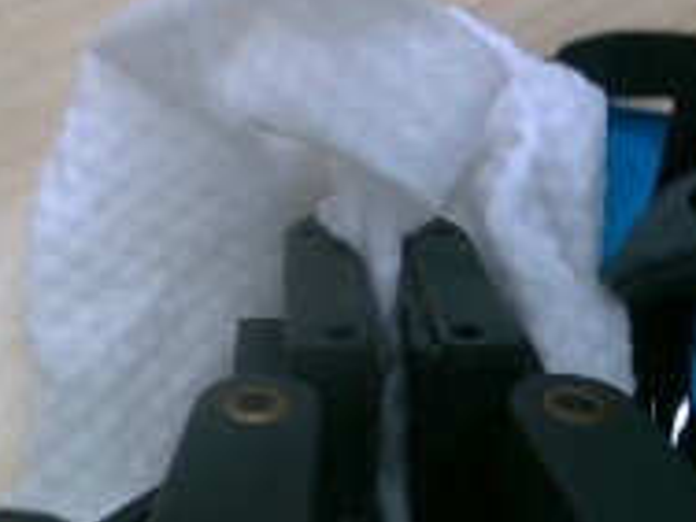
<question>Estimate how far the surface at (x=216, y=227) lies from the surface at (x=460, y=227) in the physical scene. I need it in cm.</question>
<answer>3</answer>
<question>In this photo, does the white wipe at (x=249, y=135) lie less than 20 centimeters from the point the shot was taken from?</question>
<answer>yes</answer>
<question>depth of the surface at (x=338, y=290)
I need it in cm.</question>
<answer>8</answer>
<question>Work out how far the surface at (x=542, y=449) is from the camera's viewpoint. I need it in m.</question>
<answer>0.06</answer>
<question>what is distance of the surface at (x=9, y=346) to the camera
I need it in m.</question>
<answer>0.10</answer>
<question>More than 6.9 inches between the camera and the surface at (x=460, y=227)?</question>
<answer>no</answer>
